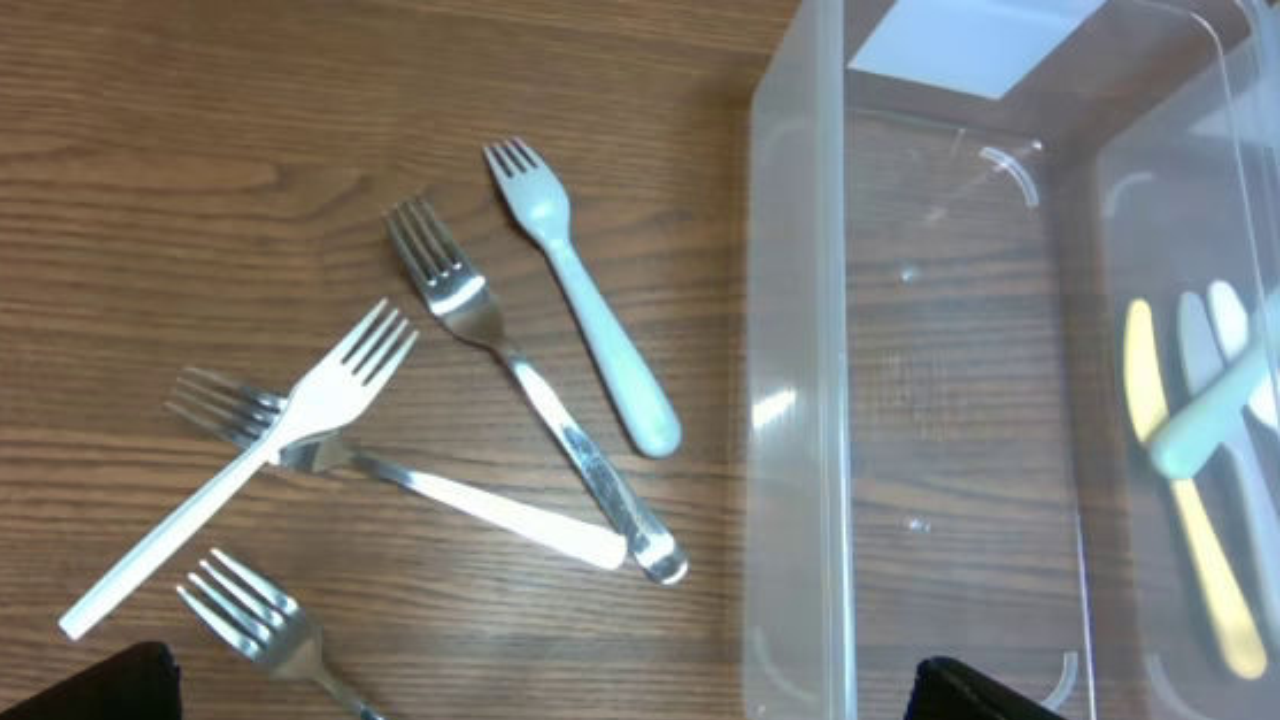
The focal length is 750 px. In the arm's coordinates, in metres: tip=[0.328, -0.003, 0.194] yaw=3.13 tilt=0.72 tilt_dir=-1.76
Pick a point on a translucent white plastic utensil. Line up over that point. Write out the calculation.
Translucent white plastic utensil: pixel (1225, 309)
Spot straight below the gripper: (463, 628)
Offset right in the image ≈ 0.320 m
Offset up in the image ≈ 0.134 m
Image right, in the arm's axes = (cos(yaw), sin(yaw)) = (cos(3.13), sin(3.13)) = (-1.000, 0.012)
Image up, in the arm's axes = (-sin(yaw), cos(yaw)) = (-0.012, -1.000)
Move = offset right * image right + offset up * image up = 0.320 * (-1.000, 0.012) + 0.134 * (-0.012, -1.000) = (-0.322, -0.130) m
Goal = tip + move = (0.328, -0.003) + (-0.322, -0.130) = (0.006, -0.133) m
Length of the move = sqrt((-0.322)^2 + (-0.130)^2) = 0.347 m
Lined up before the move (within 0.02 m)? 0.347 >= 0.02, so no
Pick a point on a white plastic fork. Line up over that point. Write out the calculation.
White plastic fork: pixel (343, 383)
Spot straight below the gripper: (463, 628)
Offset right in the image ≈ -0.052 m
Offset up in the image ≈ 0.096 m
Image right, in the arm's axes = (cos(yaw), sin(yaw)) = (cos(3.13), sin(3.13)) = (-1.000, 0.012)
Image up, in the arm's axes = (-sin(yaw), cos(yaw)) = (-0.012, -1.000)
Move = offset right * image right + offset up * image up = -0.052 * (-1.000, 0.012) + 0.096 * (-0.012, -1.000) = (0.051, -0.097) m
Goal = tip + move = (0.328, -0.003) + (0.051, -0.097) = (0.379, -0.100) m
Length of the move = sqrt(0.051^2 + (-0.097)^2) = 0.110 m
Lined up before the move (within 0.02 m)? 0.110 >= 0.02, so no
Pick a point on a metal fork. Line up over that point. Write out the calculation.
Metal fork: pixel (456, 290)
Spot straight below the gripper: (463, 628)
Offset right in the image ≈ -0.009 m
Offset up in the image ≈ 0.137 m
Image right, in the arm's axes = (cos(yaw), sin(yaw)) = (cos(3.13), sin(3.13)) = (-1.000, 0.012)
Image up, in the arm's axes = (-sin(yaw), cos(yaw)) = (-0.012, -1.000)
Move = offset right * image right + offset up * image up = -0.009 * (-1.000, 0.012) + 0.137 * (-0.012, -1.000) = (0.007, -0.137) m
Goal = tip + move = (0.328, -0.003) + (0.007, -0.137) = (0.335, -0.140) m
Length of the move = sqrt(0.007^2 + (-0.137)^2) = 0.137 m
Lined up before the move (within 0.02 m)? 0.137 >= 0.02, so no
